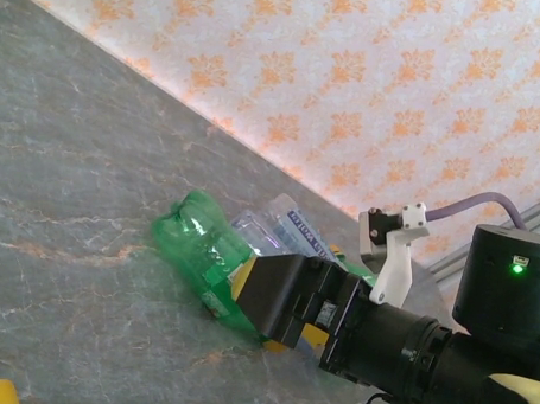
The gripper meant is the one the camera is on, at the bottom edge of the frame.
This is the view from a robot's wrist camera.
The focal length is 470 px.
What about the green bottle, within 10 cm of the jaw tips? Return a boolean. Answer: False
